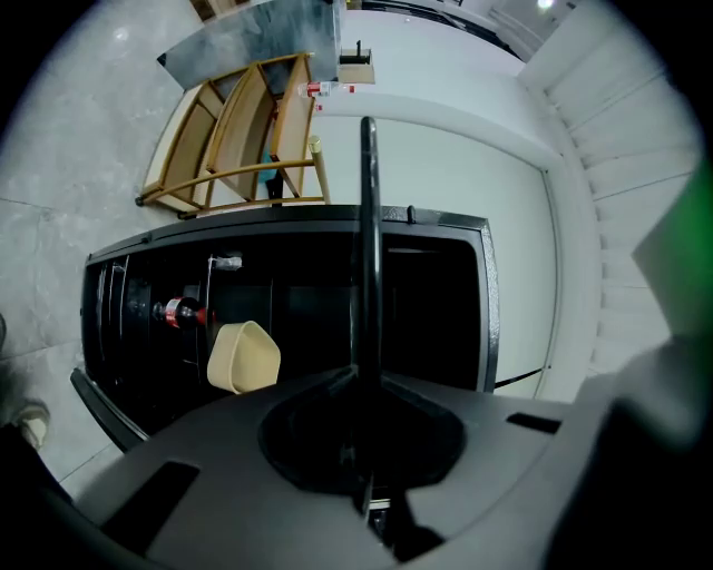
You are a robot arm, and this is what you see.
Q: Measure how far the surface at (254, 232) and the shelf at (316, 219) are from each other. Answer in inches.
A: 3.0
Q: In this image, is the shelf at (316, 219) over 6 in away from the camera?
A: Yes
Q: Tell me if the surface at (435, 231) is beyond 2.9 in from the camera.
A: Yes
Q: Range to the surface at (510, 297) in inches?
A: 35.4
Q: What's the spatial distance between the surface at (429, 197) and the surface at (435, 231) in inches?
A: 33.9
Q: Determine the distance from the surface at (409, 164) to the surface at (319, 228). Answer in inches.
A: 38.7
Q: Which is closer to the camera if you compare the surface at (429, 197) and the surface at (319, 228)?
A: surface at (319, 228)
